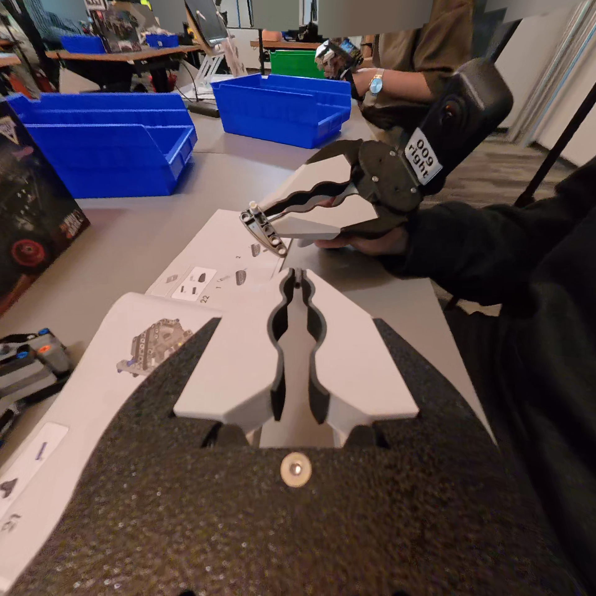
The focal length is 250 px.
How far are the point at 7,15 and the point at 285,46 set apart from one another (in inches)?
142.63

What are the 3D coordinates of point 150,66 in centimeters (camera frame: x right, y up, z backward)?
(-149.8, 234.3, -253.2)

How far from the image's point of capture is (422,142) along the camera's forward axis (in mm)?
209

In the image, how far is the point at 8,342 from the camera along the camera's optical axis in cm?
19.2

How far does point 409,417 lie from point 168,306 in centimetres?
21.6

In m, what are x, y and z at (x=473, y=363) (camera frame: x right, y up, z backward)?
(0.193, -0.072, -0.275)

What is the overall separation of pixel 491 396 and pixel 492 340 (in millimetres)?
71

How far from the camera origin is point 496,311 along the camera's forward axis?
82.2 centimetres

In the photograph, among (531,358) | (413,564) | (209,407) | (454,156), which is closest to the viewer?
(413,564)

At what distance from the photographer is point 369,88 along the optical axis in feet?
2.83

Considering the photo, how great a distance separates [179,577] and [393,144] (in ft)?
3.94

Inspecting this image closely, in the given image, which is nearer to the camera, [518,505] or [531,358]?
[518,505]

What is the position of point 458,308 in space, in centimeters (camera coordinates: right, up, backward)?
(23.6, -1.5, -36.8)

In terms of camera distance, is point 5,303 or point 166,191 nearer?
point 5,303

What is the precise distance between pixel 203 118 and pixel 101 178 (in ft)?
1.75

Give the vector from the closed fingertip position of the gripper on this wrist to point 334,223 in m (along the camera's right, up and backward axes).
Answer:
(0.028, 0.044, -0.042)

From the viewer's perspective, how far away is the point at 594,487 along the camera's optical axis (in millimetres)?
167

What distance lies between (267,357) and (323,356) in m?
0.02

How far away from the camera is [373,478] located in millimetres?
49

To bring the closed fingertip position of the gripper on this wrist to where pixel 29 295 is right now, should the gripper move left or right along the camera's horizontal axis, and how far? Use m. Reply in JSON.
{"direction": "left", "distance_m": 0.283}

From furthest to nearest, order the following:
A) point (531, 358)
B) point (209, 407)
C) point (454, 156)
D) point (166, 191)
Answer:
point (166, 191) → point (531, 358) → point (454, 156) → point (209, 407)

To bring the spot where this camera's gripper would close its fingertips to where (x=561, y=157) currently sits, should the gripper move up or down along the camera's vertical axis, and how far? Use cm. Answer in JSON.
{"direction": "up", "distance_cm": 138.6}

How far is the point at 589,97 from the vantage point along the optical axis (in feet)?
1.88

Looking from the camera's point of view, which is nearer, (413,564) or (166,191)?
(413,564)

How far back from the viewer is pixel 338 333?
90 mm

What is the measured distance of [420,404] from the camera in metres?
0.07

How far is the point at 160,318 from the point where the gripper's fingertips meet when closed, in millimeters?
136
